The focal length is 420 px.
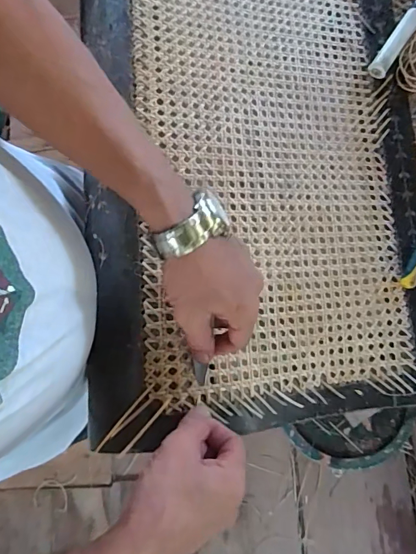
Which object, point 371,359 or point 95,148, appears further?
point 371,359

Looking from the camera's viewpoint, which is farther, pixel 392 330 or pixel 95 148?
pixel 392 330

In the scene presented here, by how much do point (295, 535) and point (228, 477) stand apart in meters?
1.01

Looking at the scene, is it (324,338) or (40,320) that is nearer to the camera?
(40,320)

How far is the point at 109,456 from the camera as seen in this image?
1.24 meters

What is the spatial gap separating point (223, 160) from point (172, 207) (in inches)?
6.58

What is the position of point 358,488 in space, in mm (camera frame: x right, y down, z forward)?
(410, 569, 1144)

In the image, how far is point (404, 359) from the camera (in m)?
0.48

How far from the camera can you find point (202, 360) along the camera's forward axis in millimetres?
397

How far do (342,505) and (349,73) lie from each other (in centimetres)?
109.0

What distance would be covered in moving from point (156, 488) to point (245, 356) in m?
0.16

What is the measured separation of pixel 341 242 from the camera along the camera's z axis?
48.3 centimetres

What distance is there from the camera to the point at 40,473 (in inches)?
50.25

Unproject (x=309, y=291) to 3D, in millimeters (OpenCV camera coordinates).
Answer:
(114, 16, 467)

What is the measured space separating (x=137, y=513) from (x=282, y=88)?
1.485 ft

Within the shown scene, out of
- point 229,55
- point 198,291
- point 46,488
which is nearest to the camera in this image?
point 198,291

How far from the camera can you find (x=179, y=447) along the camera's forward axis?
1.075ft

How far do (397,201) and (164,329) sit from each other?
0.32 metres

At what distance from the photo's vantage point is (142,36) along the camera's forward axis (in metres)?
0.45

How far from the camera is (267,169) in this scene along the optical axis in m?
0.47

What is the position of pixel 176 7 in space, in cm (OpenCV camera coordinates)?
(-3.5, -30.5, 46.3)

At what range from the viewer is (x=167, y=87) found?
445 mm

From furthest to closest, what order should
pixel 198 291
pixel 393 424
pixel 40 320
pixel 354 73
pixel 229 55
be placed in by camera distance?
pixel 393 424, pixel 354 73, pixel 229 55, pixel 198 291, pixel 40 320
